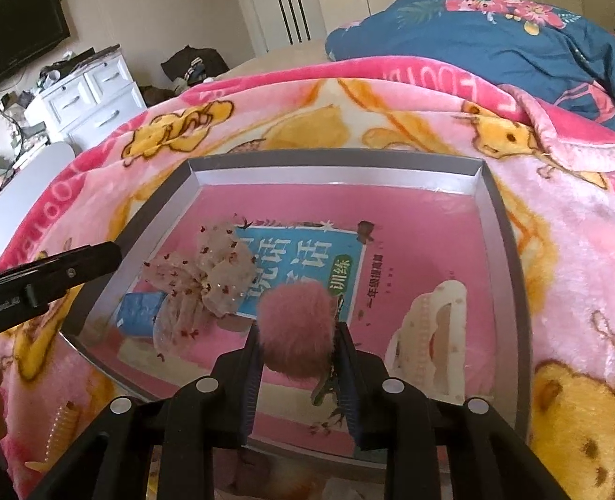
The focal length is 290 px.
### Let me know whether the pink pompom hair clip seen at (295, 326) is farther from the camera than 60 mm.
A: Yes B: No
A: Yes

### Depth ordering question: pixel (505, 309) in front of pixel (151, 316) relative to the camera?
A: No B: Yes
B: Yes

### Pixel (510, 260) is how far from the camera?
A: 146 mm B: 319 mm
A: 146 mm

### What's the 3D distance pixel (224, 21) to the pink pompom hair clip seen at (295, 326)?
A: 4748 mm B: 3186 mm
B: 3186 mm

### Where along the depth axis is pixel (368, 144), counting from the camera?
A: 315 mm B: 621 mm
A: 315 mm

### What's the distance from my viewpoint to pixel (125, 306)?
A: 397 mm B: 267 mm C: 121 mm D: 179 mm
D: 179 mm

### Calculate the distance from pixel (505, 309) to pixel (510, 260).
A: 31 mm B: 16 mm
A: 31 mm

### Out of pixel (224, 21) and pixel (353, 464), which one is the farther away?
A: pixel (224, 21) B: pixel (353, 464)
A: pixel (224, 21)

